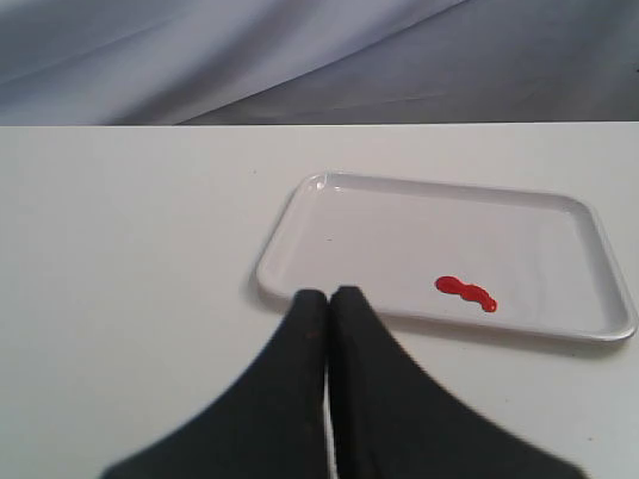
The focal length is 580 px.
### Of the sauce at pixel (x=466, y=292) and the spot at pixel (x=81, y=236), which has the smaller depth? Tell me briefly.
Closer: the sauce at pixel (x=466, y=292)

### Give me the range from the camera to the tray at pixel (x=361, y=224). Round it. Tell me briefly.
About 51 cm from the camera.

### depth of the spot at pixel (x=78, y=39)
Round it. Tell me briefly.
The spot at pixel (x=78, y=39) sits about 102 cm away.

### At what distance from the camera does the spot at pixel (x=396, y=1) appear? Round it. Tell me briefly.
Approximately 102 cm.

### Which lies at the greater depth: the spot at pixel (x=116, y=390) or the spot at pixel (x=129, y=93)? Tell me briefly.
It would be the spot at pixel (x=129, y=93).

